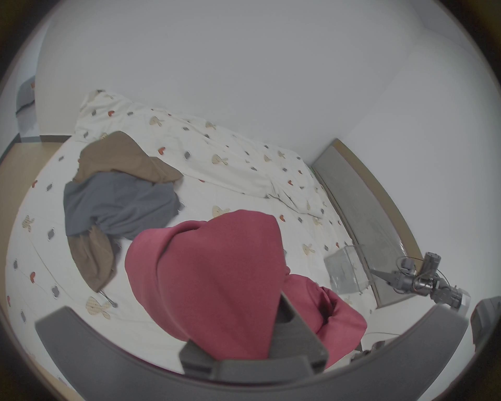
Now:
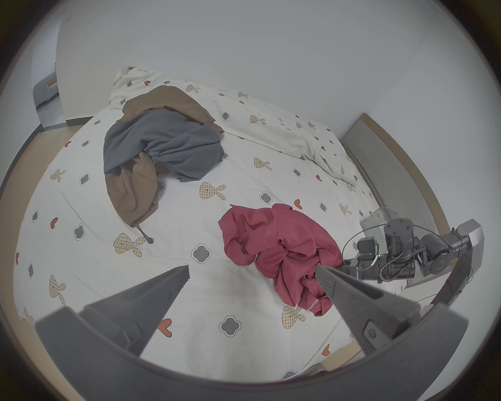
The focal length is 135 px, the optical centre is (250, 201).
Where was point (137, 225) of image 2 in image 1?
[101, 291]
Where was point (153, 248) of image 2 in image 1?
[118, 312]
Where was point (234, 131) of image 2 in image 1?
[195, 173]
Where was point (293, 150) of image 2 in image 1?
[257, 190]
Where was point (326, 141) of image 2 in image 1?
[295, 172]
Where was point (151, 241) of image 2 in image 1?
[116, 306]
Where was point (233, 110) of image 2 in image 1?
[195, 148]
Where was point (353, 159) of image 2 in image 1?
[323, 185]
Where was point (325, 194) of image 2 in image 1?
[287, 237]
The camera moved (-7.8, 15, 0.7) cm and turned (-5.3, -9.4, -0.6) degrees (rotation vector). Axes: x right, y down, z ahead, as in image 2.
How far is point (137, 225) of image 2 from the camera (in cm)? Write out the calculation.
In image 1: (101, 291)
Lens distortion: too large to triangulate
Estimated depth ≈ 26.4 cm
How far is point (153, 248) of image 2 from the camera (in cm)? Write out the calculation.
In image 1: (118, 312)
Lens distortion: too large to triangulate
Estimated depth ≈ 25.9 cm
